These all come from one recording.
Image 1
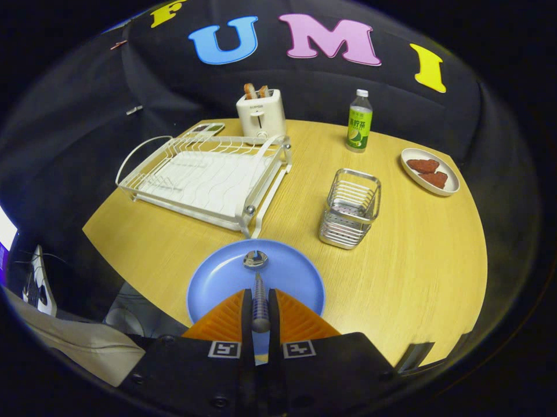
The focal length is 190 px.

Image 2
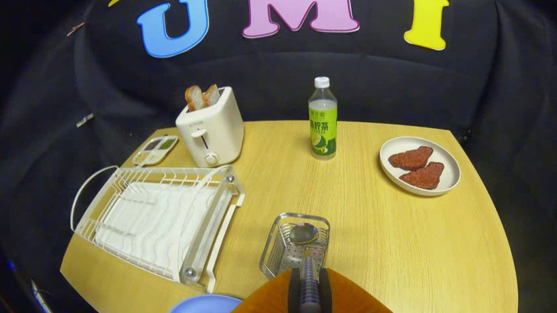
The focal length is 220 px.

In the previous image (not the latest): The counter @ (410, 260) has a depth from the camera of 9.6 inches.
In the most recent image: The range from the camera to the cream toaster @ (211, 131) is 18.5 inches.
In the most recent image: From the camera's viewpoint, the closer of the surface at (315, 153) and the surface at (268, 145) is the surface at (315, 153).
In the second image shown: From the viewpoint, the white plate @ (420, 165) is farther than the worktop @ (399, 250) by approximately 5.2 inches.
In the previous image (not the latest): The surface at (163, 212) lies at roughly 15.0 inches from the camera.
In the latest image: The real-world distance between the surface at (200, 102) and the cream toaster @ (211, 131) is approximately 4.9 inches.
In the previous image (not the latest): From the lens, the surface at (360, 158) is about 17.9 inches away.
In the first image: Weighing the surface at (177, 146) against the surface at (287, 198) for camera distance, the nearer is the surface at (287, 198).
